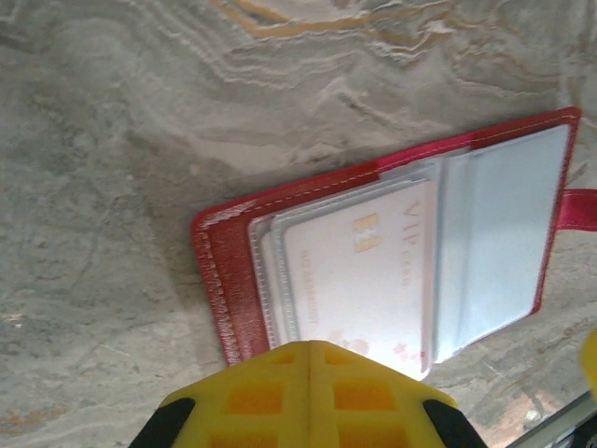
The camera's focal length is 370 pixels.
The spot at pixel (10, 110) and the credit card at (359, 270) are 9.6 centimeters apart.
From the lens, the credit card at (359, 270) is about 11.7 centimeters away.
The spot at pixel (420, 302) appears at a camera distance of 13.8 centimeters.
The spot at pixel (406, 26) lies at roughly 10.5 centimeters from the camera.
